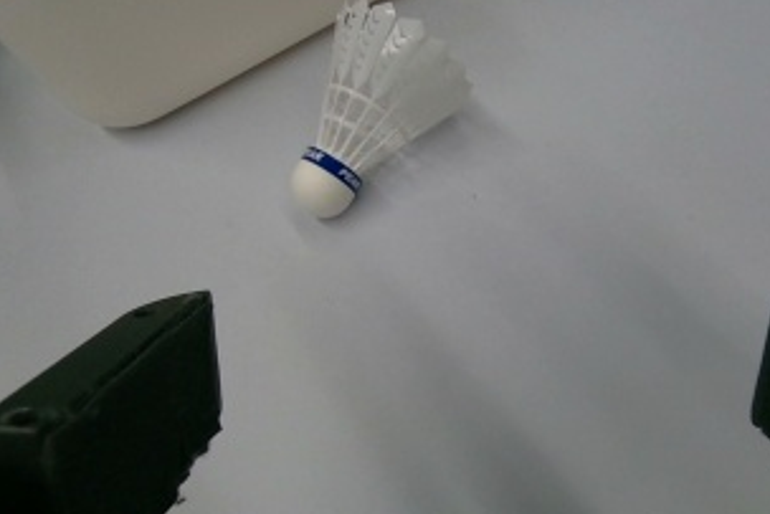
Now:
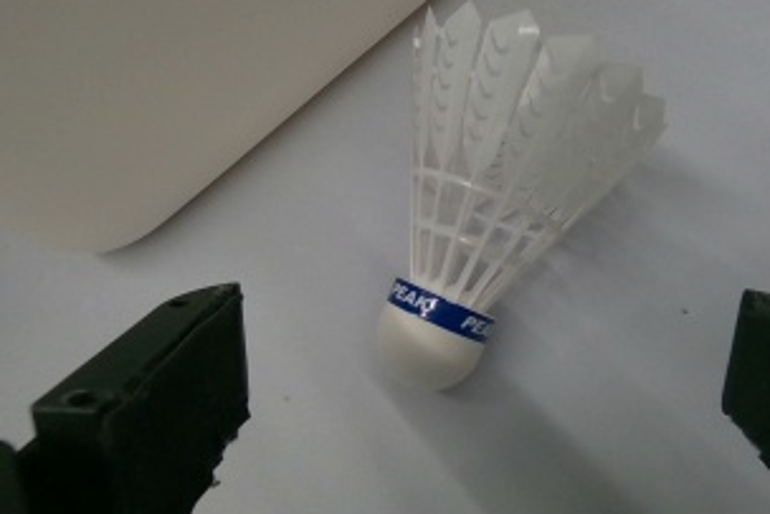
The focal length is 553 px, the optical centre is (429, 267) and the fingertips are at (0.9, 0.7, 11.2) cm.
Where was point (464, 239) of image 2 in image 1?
[346, 123]
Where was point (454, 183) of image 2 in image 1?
[344, 91]
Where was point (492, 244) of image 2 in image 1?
[363, 131]
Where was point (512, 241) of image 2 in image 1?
[375, 132]
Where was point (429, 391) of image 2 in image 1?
[316, 218]
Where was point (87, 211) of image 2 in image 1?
[114, 88]
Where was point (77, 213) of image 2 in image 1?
[108, 88]
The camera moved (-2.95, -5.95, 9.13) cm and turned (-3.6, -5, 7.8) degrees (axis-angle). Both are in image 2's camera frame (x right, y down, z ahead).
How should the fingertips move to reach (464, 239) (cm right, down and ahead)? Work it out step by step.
Same point in image 1: (346, 123)
Lens distortion: small
With the camera's turn undone = (346, 123) rotated by (3.6, 5, -7.8) degrees = (372, 97)
Shift in y = 97 - 239 = -142 px
Pixels from centre = 97 - 267 = -170 px
Depth = (focal length × move down - pixels from centre × move ahead) / shift = (553 × (-5.95) - (-170) × 9.13) / (-142) = (-3290.35 - (-1552.1)) / (-142) = -1738.25 / (-142) = 12.2 cm
Right of the camera = (x - centre x) × depth / focal length = (464 - 429) × 12.2 / 553 = 0.8 cm
Down from the camera = (y - centre y) × depth / focal length = (239 - 267) × 12.2 / 553 = -0.6 cm
Offset = (right, down, depth) - fingertips = (0.8, -0.6, 12.2) - (0.9, 0.7, 11.2) = (-0.1, -1.3, 1.0) cm
Between the fingers? maybe
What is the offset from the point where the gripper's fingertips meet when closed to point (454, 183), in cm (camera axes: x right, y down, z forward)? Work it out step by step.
Same point in image 1: (344, 91)
Lens distortion: small
With the camera's turn undone = (344, 91) rotated by (3.6, 5, -7.8) degrees = (366, 64)
Shift in y = 64 - 183 = -119 px
Pixels from centre = 64 - 267 = -203 px
Depth = (focal length × move down - pixels from centre × move ahead) / shift = (553 × (-5.95) - (-203) × 9.13) / (-119) = (-3290.35 - (-1853.39)) / (-119) = -1436.96 / (-119) = 12.1 cm
Right of the camera = (x - centre x) × depth / focal length = (454 - 429) × 12.1 / 553 = 0.5 cm
Down from the camera = (y - centre y) × depth / focal length = (183 - 267) × 12.1 / 553 = -1.8 cm
Offset = (right, down, depth) - fingertips = (0.5, -1.8, 12.1) - (0.9, 0.7, 11.2) = (-0.4, -2.5, 0.9) cm
Between the fingers? no
